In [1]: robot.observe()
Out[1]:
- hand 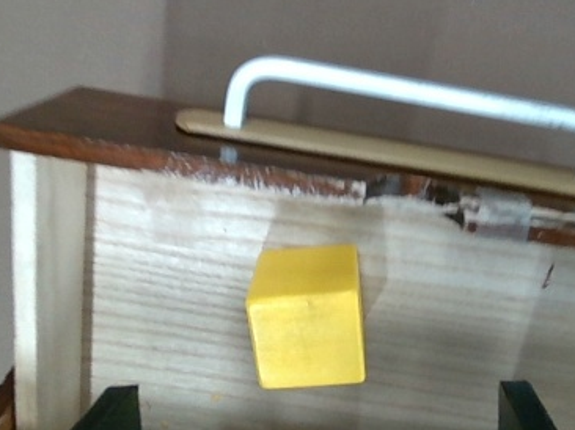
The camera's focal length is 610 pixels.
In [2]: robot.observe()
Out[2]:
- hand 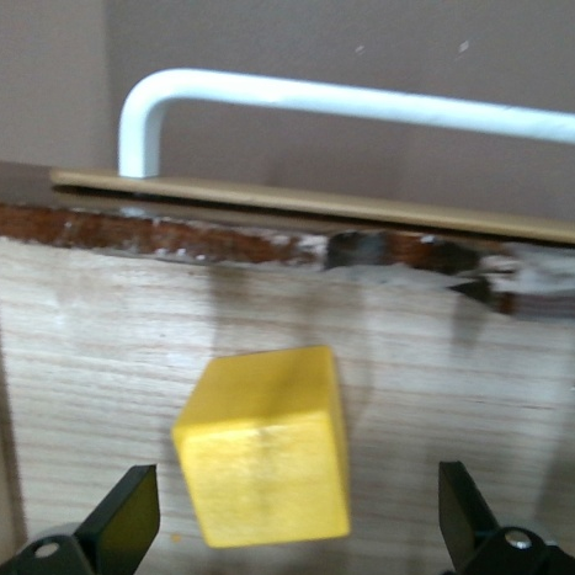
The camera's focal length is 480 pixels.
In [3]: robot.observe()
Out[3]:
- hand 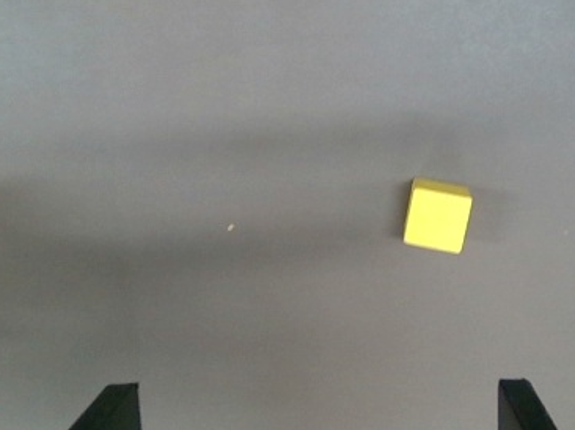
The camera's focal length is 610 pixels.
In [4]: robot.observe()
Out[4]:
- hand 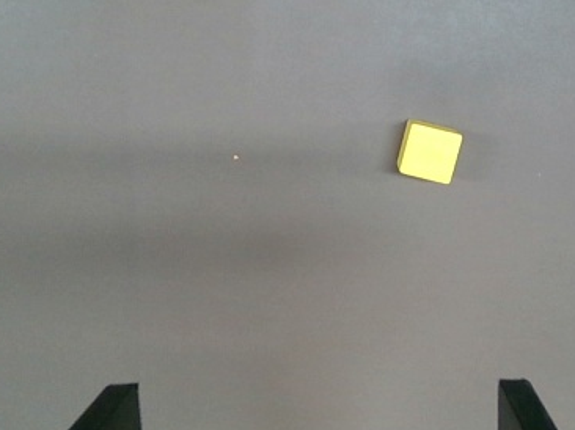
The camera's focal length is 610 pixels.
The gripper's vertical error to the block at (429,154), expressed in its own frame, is 2.8 cm up.
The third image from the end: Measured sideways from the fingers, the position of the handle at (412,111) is 3.3 cm right.
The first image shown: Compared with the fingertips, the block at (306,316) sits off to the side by 1.2 cm left.
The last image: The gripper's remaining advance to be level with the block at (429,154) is 42.2 cm.
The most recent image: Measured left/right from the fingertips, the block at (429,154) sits 8.1 cm right.
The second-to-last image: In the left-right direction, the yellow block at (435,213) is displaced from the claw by 7.8 cm right.
